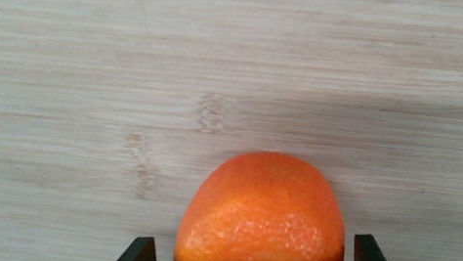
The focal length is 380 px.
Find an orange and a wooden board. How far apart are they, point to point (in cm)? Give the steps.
Orange: at (259, 242), depth: about 12.5 cm
Wooden board: at (277, 39), depth: about 15.8 cm
Offset in the image plane: about 7.5 cm
Depth offset = 15.8 - 12.5 = 3.3 cm
Total distance = sqrt(offset in the image plane^2 + depth offset^2) = sqrt(7.5^2 + 3.3^2) = 8.2 cm
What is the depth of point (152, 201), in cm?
18.5
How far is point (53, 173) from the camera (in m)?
0.18
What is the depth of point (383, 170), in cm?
17.2
